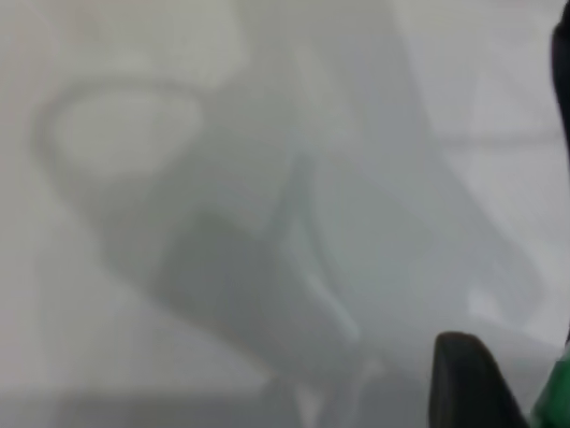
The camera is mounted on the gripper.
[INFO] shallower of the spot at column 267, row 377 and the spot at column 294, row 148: the spot at column 267, row 377
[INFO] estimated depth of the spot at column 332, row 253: 22.4 centimetres
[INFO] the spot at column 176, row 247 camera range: 20.8 centimetres
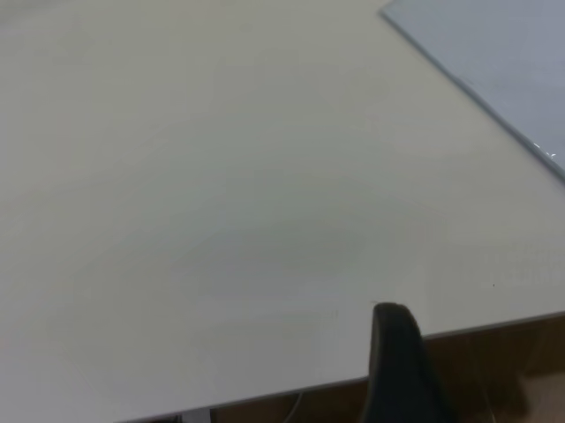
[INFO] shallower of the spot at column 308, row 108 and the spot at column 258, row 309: the spot at column 258, row 309
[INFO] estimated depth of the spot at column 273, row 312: 48.3 centimetres
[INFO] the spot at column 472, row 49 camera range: 59.5 centimetres
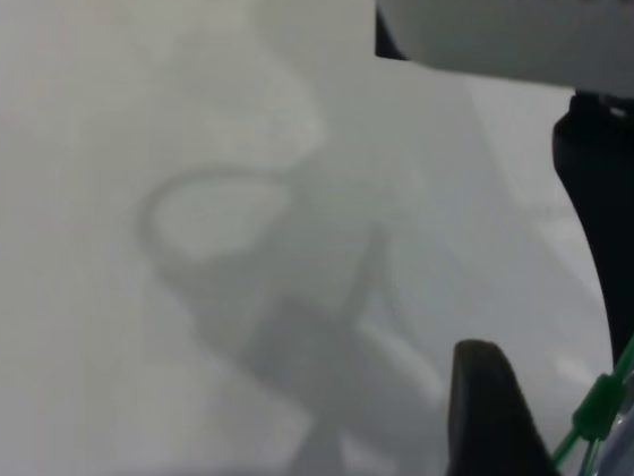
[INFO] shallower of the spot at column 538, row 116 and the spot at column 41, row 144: the spot at column 41, row 144
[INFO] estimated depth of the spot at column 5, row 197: 23.4 centimetres
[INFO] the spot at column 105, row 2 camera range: 27.5 centimetres
